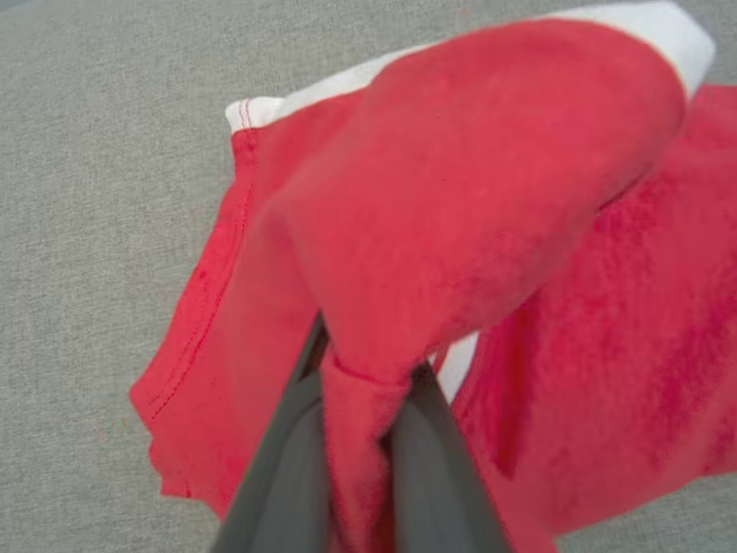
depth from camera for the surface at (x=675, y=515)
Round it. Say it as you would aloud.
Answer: Seven inches
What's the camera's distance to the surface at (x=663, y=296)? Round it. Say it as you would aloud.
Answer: Seven inches
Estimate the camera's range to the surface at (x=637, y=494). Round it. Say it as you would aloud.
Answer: Seven inches
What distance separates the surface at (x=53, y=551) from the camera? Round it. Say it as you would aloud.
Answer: Eight inches
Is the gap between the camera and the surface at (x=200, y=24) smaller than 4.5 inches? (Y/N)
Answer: N
